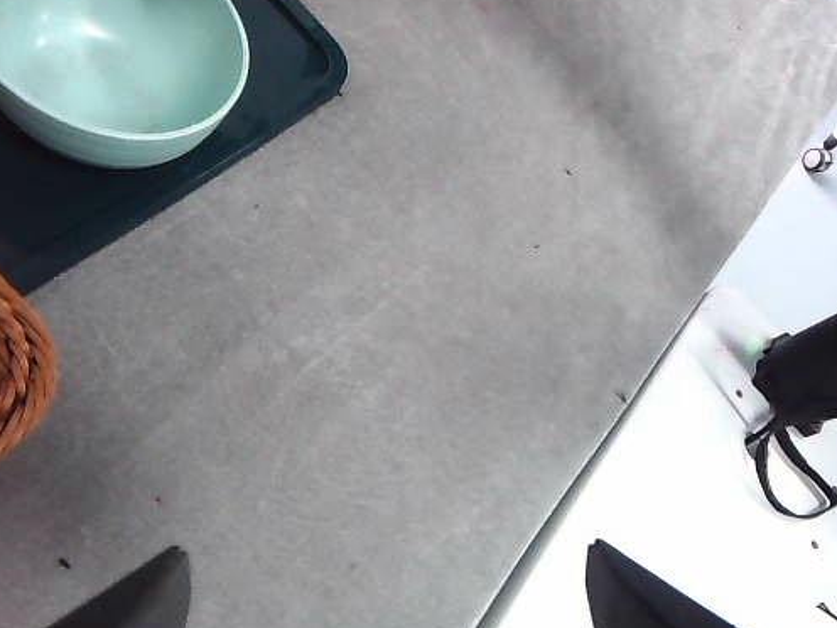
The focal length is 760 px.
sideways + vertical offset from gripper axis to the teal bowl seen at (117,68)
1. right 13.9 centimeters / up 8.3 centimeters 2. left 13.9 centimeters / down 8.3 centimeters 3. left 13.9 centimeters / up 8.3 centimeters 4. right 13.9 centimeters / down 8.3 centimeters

3

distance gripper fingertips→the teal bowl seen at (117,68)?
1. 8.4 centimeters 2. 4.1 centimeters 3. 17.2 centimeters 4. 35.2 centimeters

4

